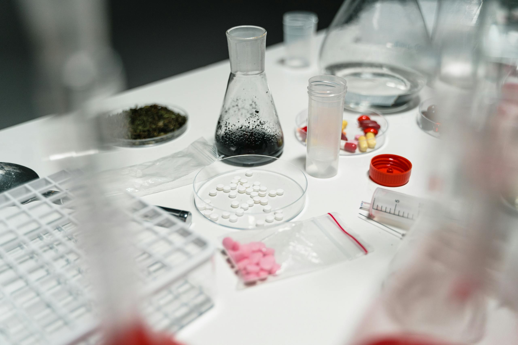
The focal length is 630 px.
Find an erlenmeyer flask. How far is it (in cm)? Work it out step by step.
Location: (248, 102)
Opposite edges: (245, 25), (251, 164)
Apparent size = √((251 - 245)² + (164 - 25)²) = 139 px
Actual size ≈ 12.3 cm
Distance from the camera = focal length × actual size / apparent size = 630 × 12.3 / 139 = 55.7 cm
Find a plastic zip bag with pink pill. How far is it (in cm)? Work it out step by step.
Location: (291, 249)
Opposite edges: (228, 259), (361, 238)
Apparent size = √((361 - 228)² + (259 - 238)²) = 135 px
Actual size ≈ 10.0 cm
Distance from the camera = focal length × actual size / apparent size = 630 × 10.0 / 135 = 46.7 cm
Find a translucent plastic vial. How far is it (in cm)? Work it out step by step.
Location: (324, 125)
Opposite edges: (321, 178), (327, 75)
Apparent size = √((327 - 321)² + (178 - 75)²) = 103 px
Actual size ≈ 8.7 cm
Distance from the camera = focal length × actual size / apparent size = 630 × 8.7 / 103 = 53.2 cm
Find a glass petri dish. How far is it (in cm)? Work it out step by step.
Location: (257, 210)
Opposite edges: (194, 195), (305, 191)
Apparent size = √((305 - 194)² + (195 - 191)²) = 111 px
Actual size ≈ 9.4 cm
Distance from the camera = focal length × actual size / apparent size = 630 × 9.4 / 111 = 53.4 cm
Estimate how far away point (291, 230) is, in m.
0.482
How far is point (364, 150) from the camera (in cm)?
59.2
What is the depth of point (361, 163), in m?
0.579
